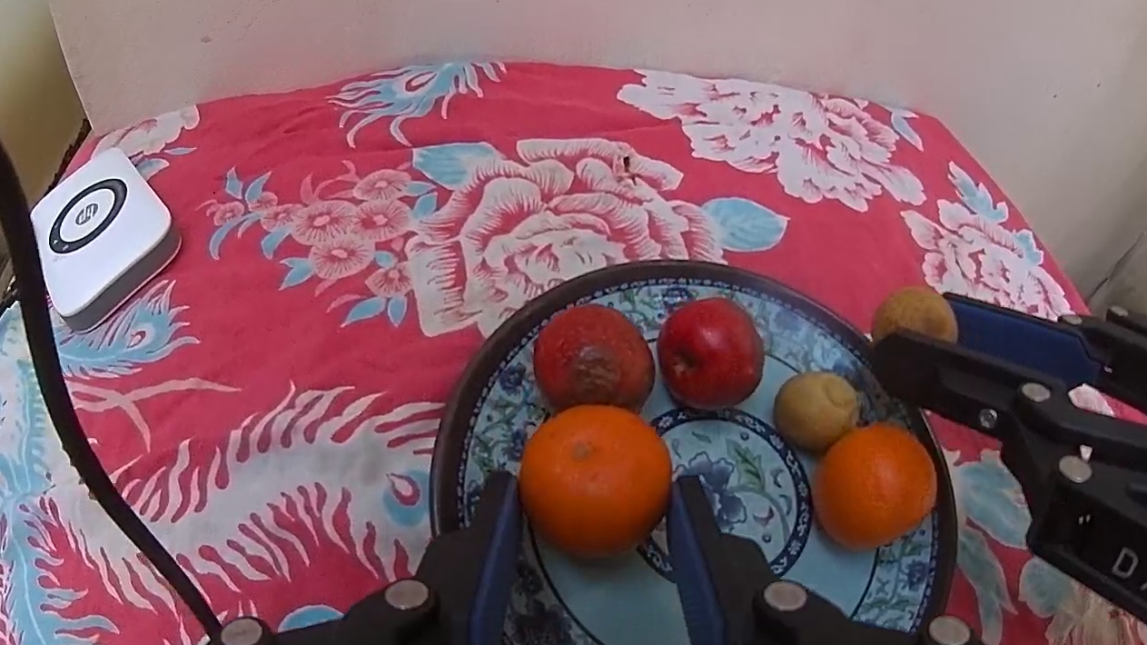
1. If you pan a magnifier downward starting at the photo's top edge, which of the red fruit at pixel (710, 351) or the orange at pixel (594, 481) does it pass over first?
the red fruit
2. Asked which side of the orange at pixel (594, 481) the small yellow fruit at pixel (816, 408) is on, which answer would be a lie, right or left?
left
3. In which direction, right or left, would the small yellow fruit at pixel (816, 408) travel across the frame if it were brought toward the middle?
left
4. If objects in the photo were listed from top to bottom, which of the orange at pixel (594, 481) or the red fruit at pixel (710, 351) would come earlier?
the red fruit
